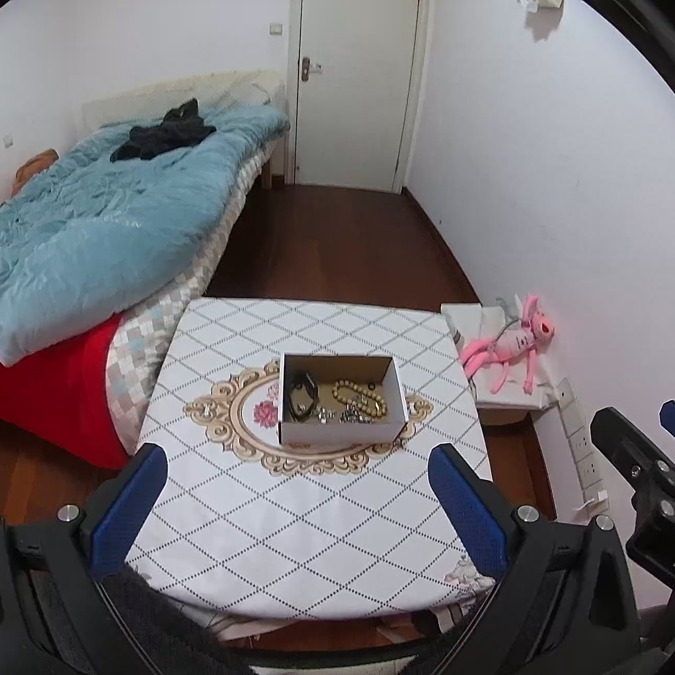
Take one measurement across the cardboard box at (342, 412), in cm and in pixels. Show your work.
True span ≈ 13.8 cm
Edges: (342, 445), (344, 355)
Span in the image = √((344 - 342)² + (445 - 355)²) = 90 px
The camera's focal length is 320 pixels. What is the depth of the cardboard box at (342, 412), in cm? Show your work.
Distance = focal length × true span / span in the image = 320 × 13.8 / 90 = 49.1 cm
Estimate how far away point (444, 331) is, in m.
0.629
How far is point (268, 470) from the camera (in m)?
0.434
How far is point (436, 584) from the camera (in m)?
0.319
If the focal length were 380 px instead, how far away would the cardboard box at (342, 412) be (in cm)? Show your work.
Distance = focal length × true span / span in the image = 380 × 13.8 / 90 = 58.3 cm
